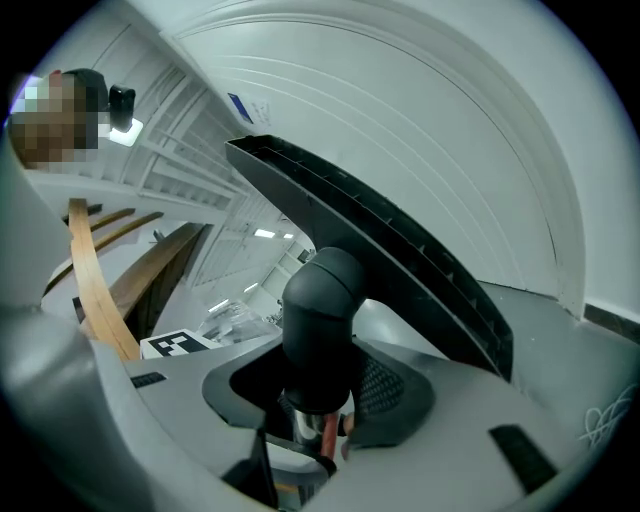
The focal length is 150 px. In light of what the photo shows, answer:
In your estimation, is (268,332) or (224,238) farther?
(224,238)

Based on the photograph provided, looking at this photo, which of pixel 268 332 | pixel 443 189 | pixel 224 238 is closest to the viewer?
pixel 443 189

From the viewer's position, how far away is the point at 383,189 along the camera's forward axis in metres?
0.649

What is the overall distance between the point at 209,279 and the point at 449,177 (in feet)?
13.689

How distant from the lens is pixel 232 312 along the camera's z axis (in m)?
1.101

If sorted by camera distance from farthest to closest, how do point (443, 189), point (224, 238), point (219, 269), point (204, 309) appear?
point (219, 269), point (224, 238), point (204, 309), point (443, 189)

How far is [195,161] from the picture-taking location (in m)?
1.267

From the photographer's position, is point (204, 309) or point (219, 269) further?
point (219, 269)

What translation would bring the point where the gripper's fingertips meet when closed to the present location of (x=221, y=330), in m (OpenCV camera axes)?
(-0.680, 0.444, 0.776)

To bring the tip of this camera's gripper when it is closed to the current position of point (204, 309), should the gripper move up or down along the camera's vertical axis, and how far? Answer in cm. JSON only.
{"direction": "down", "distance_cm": 87.8}

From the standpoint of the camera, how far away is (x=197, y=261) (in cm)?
226.0

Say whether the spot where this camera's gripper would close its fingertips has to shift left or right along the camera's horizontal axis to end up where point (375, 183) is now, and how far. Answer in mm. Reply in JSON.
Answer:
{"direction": "right", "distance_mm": 267}

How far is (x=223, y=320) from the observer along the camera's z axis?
966 mm

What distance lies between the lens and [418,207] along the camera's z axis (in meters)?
0.561

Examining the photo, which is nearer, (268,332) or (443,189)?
(443,189)

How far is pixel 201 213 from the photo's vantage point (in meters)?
1.759

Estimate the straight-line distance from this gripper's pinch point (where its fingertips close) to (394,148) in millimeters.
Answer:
559

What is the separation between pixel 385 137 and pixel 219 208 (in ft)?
8.562

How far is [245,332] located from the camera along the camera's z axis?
1.011 metres

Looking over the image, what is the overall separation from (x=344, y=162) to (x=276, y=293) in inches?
216.95

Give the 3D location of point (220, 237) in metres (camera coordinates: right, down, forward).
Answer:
(-1.873, -0.399, 2.519)

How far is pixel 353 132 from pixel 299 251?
504.7 cm

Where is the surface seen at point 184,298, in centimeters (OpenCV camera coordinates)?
(-238.8, 69.6, 208.2)

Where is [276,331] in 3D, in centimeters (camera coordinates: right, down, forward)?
(-41.6, 68.4, 131.7)

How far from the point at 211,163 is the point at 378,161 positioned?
194.4 cm

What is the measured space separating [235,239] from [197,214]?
143.5 cm

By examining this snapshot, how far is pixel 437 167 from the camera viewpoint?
0.335 meters
